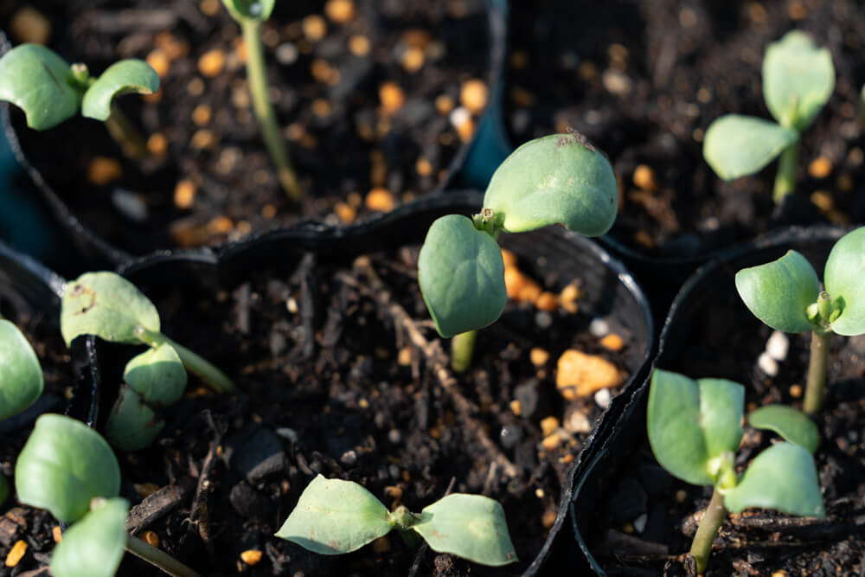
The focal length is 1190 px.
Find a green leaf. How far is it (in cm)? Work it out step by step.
Position in the image: (554, 187)
Endpoints: (487, 187), (617, 189)
Size in pixels = sqrt((617 - 487)^2 + (189 - 187)^2) = 130 px
Real size ≈ 2.0 cm
Distance from the camera = focal length * real size / size in pixels = 1190 * 2.0 / 130 = 18.3 cm
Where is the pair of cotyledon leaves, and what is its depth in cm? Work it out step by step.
Position in the image: (523, 208)
Endpoints: (426, 306), (596, 150)
Size in pixels = sqrt((596 - 426)^2 + (306 - 150)^2) = 231 px
Real size ≈ 3.5 cm
Distance from the camera = focal length * real size / size in pixels = 1190 * 3.5 / 231 = 18.0 cm
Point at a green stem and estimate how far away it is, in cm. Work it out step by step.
Position in the image: (266, 107)
Endpoints: (244, 21), (291, 197)
Size in pixels = sqrt((291 - 244)^2 + (197 - 21)^2) = 182 px
Real size ≈ 3.7 cm
Distance from the camera = focal length * real size / size in pixels = 1190 * 3.7 / 182 = 24.2 cm
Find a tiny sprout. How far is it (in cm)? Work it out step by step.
Position in the image: (371, 520)
Endpoints: (290, 515), (508, 534)
Size in pixels = sqrt((508 - 290)^2 + (534 - 515)^2) = 219 px
Real size ≈ 3.3 cm
Distance from the camera = focal length * real size / size in pixels = 1190 * 3.3 / 219 = 17.9 cm
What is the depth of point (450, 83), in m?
0.273
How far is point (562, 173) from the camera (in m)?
0.183
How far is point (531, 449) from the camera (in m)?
0.213
